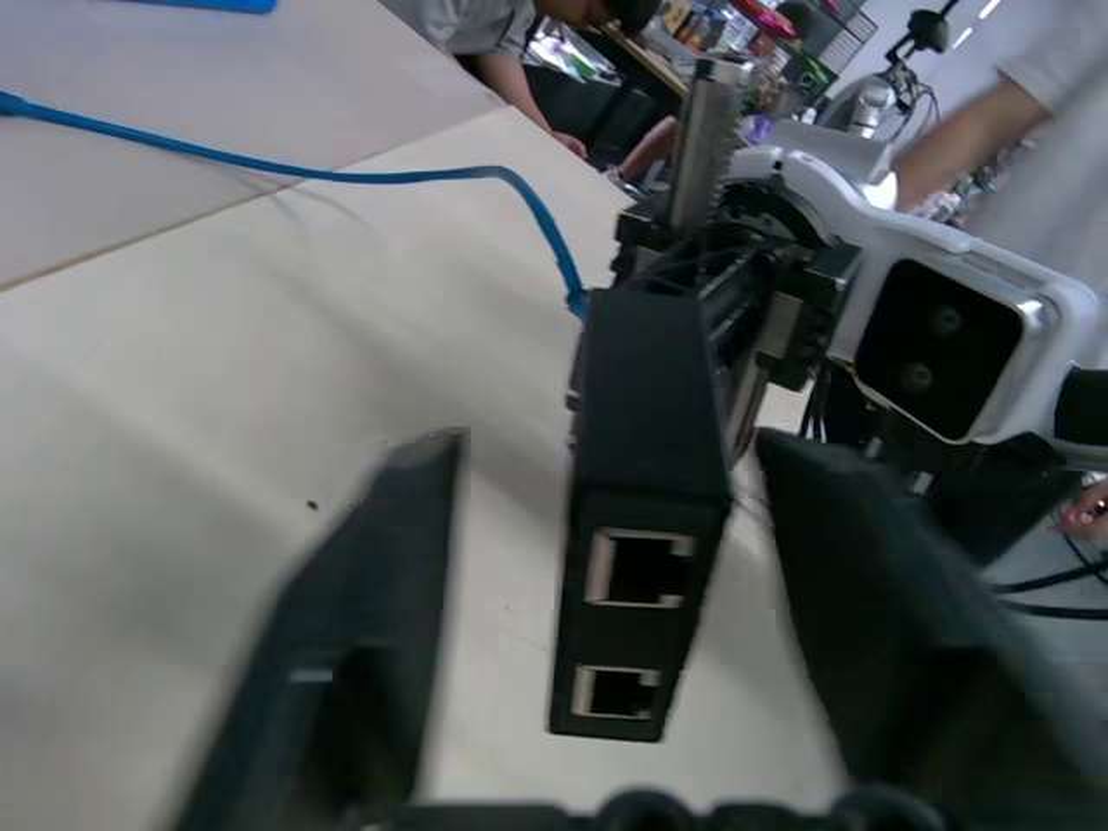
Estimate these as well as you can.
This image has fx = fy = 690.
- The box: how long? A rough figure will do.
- My estimate is 7 cm.
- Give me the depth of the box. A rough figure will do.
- 8 cm, roughly.
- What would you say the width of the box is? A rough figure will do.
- About 2 cm.
